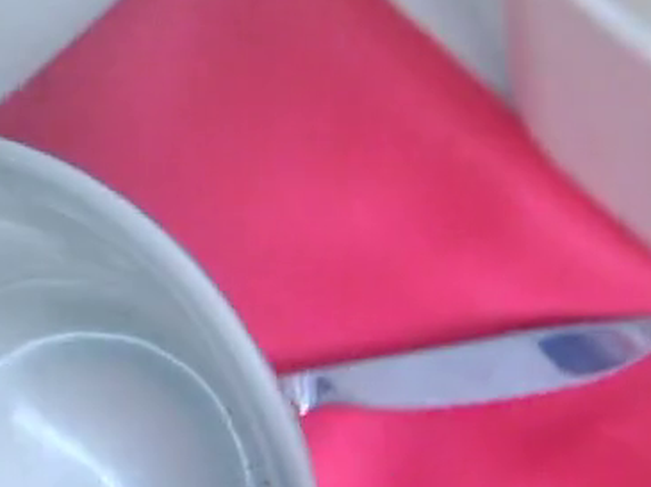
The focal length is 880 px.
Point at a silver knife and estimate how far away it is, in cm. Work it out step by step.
Location: (521, 363)
Endpoints: (474, 342), (485, 402)
Apparent size = sqrt((485 - 474)**2 + (402 - 342)**2) = 61 px
Real size ~ 1.7 cm
Distance = focal length * real size / apparent size = 880 * 1.7 / 61 = 24.5 cm
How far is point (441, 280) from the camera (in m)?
0.259
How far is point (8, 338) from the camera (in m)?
0.174
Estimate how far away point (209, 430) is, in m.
0.163
